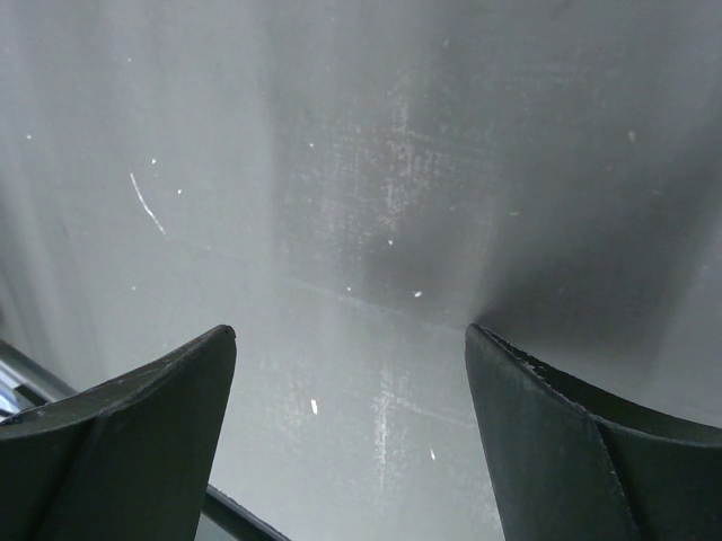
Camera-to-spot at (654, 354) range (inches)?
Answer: 4.8 inches
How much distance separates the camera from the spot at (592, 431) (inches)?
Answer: 2.8 inches
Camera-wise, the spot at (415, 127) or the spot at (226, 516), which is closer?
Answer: the spot at (415, 127)
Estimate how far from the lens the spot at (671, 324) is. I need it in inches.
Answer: 4.6 inches
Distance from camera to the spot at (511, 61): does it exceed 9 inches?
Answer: nope
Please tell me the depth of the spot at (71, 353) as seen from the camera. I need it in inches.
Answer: 14.6 inches
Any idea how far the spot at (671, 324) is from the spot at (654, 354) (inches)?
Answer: 0.4 inches
